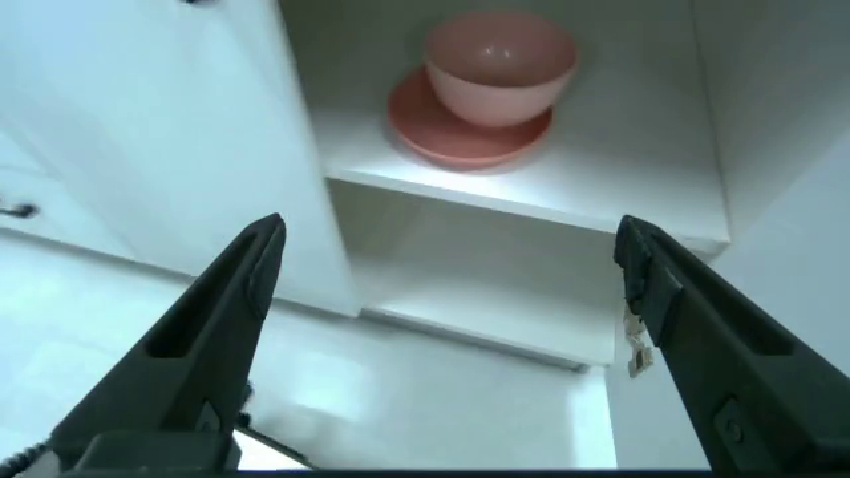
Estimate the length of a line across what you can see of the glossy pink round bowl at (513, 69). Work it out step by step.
Actual span ≈ 12.9 cm
Edges: (428, 69), (574, 69)
Apparent span = 574 - 428 = 146 px
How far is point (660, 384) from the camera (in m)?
0.44
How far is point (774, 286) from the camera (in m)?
0.30
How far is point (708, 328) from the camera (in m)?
0.09
